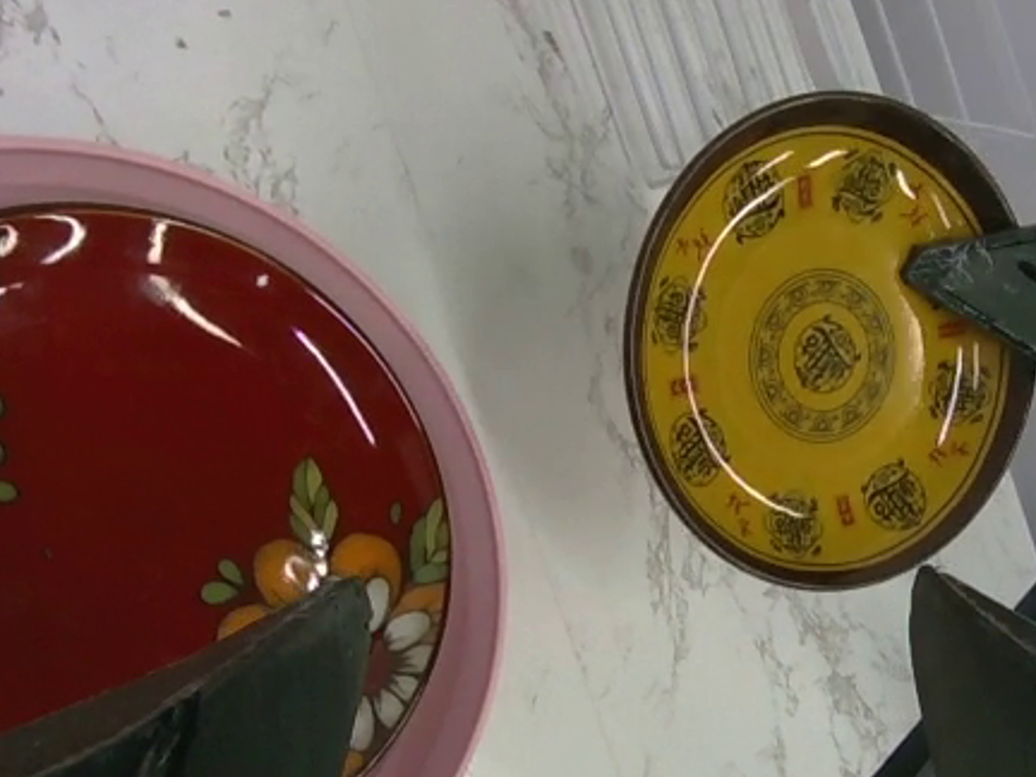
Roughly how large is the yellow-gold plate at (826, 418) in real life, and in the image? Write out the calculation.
Real size ~ 14.5 cm
Edge pixels: (791, 102), (859, 584)
Size in pixels = sqrt((859 - 791)**2 + (584 - 102)**2) = 487 px
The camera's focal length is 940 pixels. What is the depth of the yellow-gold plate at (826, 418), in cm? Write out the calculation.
Distance = focal length * real size / size in pixels = 940 * 14.5 / 487 = 28.0 cm
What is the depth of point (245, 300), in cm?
25.3
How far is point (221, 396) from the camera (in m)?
0.248
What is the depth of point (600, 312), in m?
0.400
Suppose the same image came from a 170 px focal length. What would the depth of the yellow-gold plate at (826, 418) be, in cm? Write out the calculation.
Distance = focal length * real size / size in pixels = 170 * 14.5 / 487 = 5.1 cm
